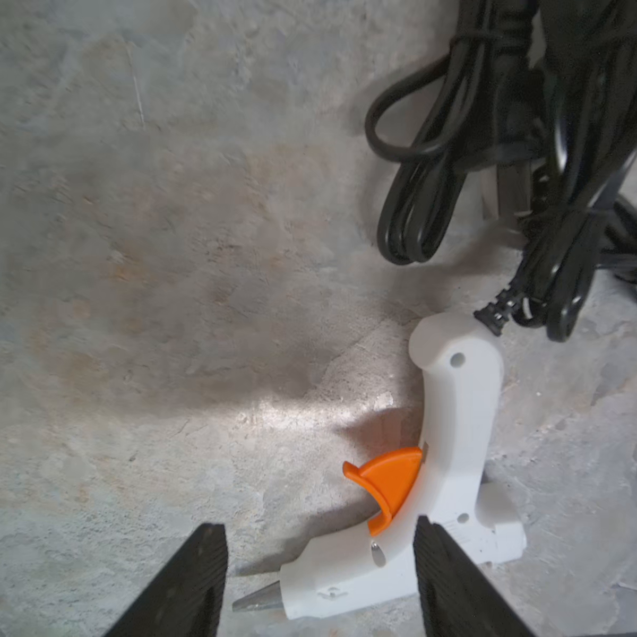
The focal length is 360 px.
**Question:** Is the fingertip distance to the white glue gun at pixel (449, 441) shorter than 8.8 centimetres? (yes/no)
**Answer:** Yes.

